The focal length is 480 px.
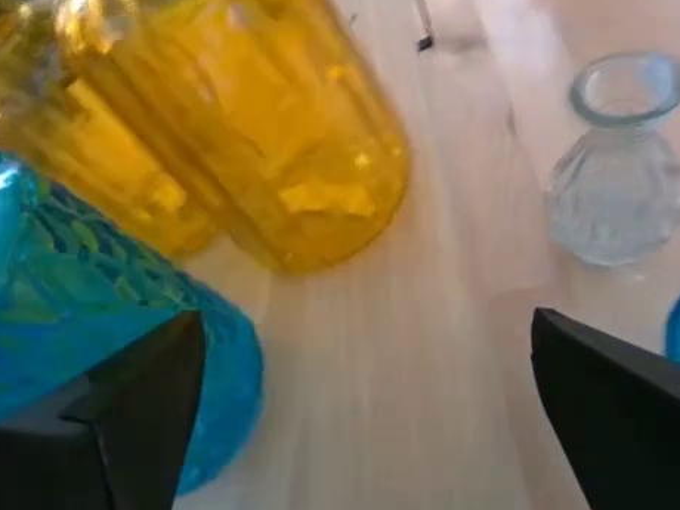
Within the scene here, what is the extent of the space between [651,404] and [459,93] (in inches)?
12.95

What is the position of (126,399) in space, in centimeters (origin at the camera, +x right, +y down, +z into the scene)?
(-3.0, 2.0, 6.6)

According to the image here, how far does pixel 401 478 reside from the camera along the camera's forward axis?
25.6 centimetres

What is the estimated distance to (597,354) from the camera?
0.277 feet

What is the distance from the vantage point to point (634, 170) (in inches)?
8.16

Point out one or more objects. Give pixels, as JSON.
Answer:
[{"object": "teal vase", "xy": [15, 318]}]

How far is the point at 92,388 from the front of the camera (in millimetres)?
67

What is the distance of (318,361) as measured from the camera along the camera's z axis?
0.306 m

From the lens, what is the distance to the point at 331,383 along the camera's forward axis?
11.63 inches

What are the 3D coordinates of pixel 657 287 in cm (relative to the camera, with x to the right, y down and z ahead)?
(16.3, 1.7, 25.2)

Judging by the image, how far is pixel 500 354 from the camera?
266 millimetres

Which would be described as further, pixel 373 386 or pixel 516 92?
pixel 516 92

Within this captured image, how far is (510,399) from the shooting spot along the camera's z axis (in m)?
0.253

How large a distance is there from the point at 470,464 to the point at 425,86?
0.904 ft

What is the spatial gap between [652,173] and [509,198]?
4.00 inches

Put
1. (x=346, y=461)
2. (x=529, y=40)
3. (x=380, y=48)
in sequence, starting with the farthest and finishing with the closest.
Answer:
(x=380, y=48) → (x=529, y=40) → (x=346, y=461)

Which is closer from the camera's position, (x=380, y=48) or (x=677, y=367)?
(x=677, y=367)

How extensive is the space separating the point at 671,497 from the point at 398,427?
20.9 centimetres
